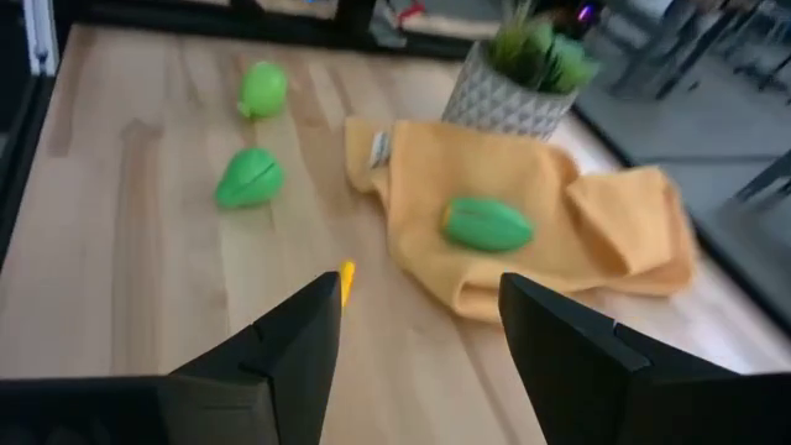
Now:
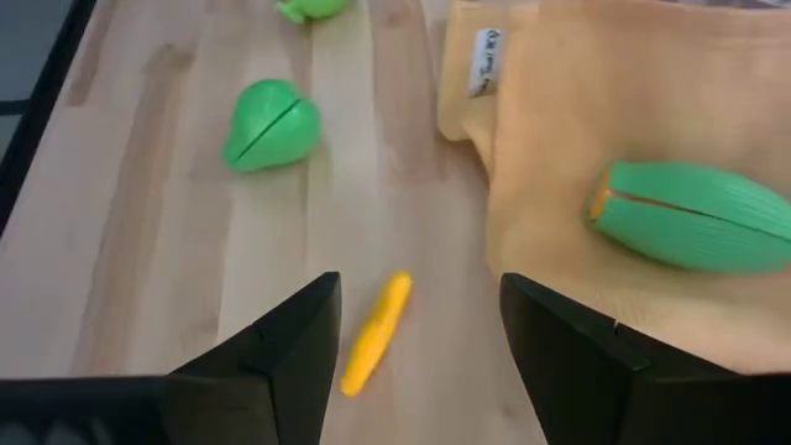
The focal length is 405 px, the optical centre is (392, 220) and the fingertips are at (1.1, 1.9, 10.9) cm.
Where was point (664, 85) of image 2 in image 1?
[466, 164]
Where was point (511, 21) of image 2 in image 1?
[395, 129]
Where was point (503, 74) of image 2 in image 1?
[393, 155]
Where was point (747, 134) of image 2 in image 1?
[500, 185]
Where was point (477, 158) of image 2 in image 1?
[378, 201]
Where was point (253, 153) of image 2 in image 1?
[241, 194]
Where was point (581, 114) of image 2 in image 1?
[432, 177]
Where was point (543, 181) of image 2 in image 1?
[417, 209]
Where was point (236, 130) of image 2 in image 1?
[229, 179]
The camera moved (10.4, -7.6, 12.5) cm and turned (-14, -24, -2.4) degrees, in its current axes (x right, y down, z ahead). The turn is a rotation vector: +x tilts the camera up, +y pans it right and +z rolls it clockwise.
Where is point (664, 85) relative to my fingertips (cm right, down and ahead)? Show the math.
Match in image 1: (466, 164)
Lens distortion: small
With the camera's turn undone = (466, 164) rotated by (14, 24, 2.4) degrees = (690, 41)
Disparity in y = 41 - 85 = -44 px
Pixels from centre = 41 - 220 = -179 px
Depth = (focal length * move down - pixels from centre * move ahead) / disparity = (405 * (-7.6) - (-179) * 12.5) / (-44) = (-3078 - (-2237.5)) / (-44) = -840.5 / (-44) = 19.1 cm
Right of the camera ≈ 13.0 cm
Down from the camera ≈ -6.5 cm
Offset = (right, down, depth) - fingertips = (13.0, -6.5, 19.1) - (1.1, 1.9, 10.9) = (11.9, -8.4, 8.2) cm
Between the fingers? no
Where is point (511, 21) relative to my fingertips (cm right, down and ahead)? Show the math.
Match in image 1: (395, 129)
Lens distortion: small
With the camera's turn undone = (395, 129) rotated by (14, 24, 2.4) degrees = (594, 3)
Disparity in x = 594 - 511 = 83 px
Pixels from centre = 594 - 392 = 202 px
Depth = (focal length * move right - pixels from centre * move ahead) / disparity = (405 * 10.4 - 202 * 12.5) / 83 = (4212 - 2525) / 83 = 1687 / 83 = 20.3 cm
Right of the camera = (x - centre x) * depth / focal length = (511 - 392) * 20.3 / 405 = 6.0 cm
Down from the camera = (y - centre y) * depth / focal length = (21 - 220) * 20.3 / 405 = -10.0 cm
Offset = (right, down, depth) - fingertips = (6.0, -10.0, 20.3) - (1.1, 1.9, 10.9) = (4.9, -11.9, 9.4) cm
Between the fingers? no
